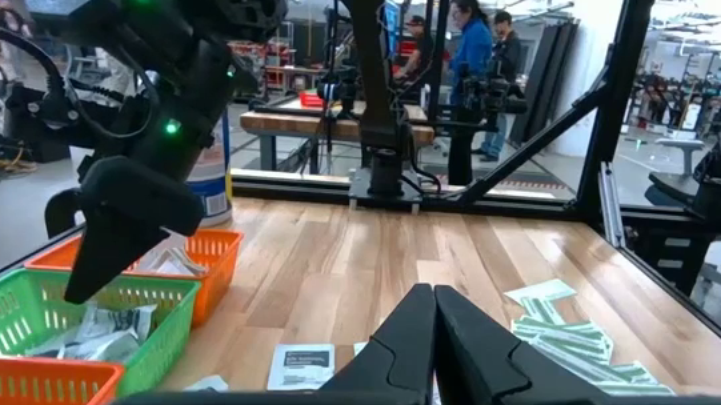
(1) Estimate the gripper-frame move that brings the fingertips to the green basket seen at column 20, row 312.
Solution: The gripper should go 32.6 centimeters left, 12.5 centimeters down and 21.4 centimeters forward.
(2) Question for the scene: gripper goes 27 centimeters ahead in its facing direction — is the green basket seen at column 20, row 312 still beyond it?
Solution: no
